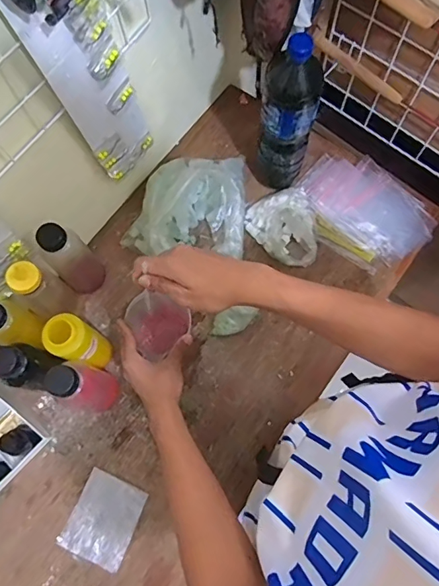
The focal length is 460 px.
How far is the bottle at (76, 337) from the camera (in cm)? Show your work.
Endpoints: (43, 327), (112, 354)
Actual size ≈ 11.5 cm
Size in the image = sqrt((112 - 43)^2 + (354 - 327)^2) = 74 px
Depth = focal length * actual size / size in the image = 460 * 11.5 / 74 = 71.5 cm
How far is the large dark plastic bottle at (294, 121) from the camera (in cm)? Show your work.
Endpoints: (299, 32), (280, 189)
Actual size ≈ 25.1 cm
Size in the image = sqrt((299 - 280)^2 + (189 - 32)^2) = 158 px
Depth = focal length * actual size / size in the image = 460 * 25.1 / 158 = 73.1 cm
